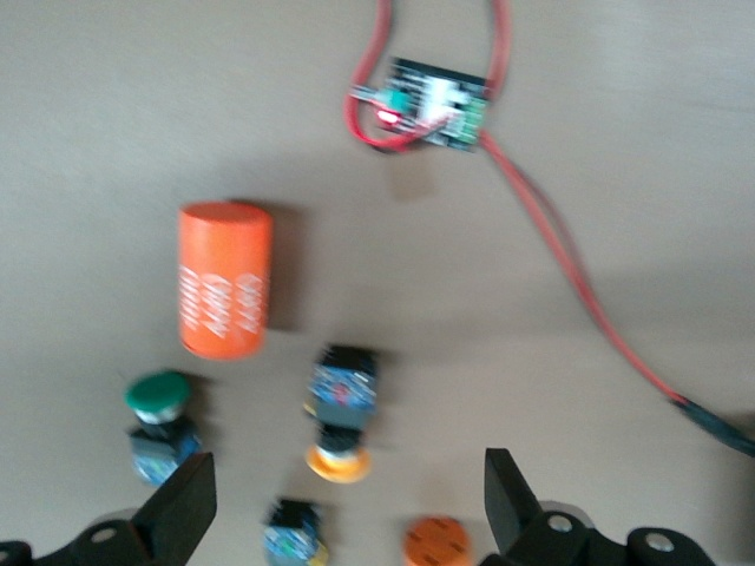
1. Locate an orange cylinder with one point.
(224, 295)
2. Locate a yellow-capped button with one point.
(340, 419)
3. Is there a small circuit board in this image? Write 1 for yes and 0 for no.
1
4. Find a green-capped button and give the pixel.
(161, 419)
